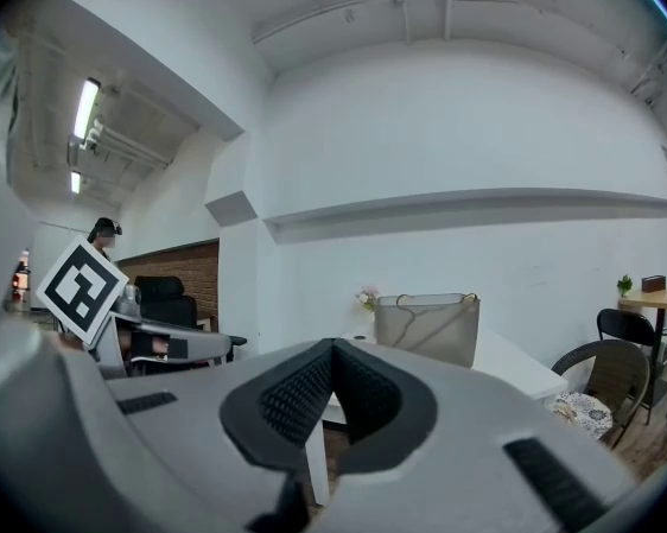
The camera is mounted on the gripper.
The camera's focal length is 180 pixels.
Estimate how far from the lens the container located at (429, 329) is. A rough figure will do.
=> Roughly 529 mm from the viewpoint.
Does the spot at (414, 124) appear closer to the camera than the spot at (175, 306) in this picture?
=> Yes.
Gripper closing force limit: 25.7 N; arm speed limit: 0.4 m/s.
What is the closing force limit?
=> 25.7 N
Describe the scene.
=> A fisheye view over a grey gripper with black fingertips shows a room with tall white walls. A white table holds a translucent grey bag or box-like item and some pink flowers, with chairs and a small wooden table to the right. On the left are a black-and-white square marker, a black office chair, a brick wall section and someone in a dark cap.
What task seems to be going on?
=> A gripper appears to be facing a translucent grey bag-like item on a white table, perhaps to handle it.
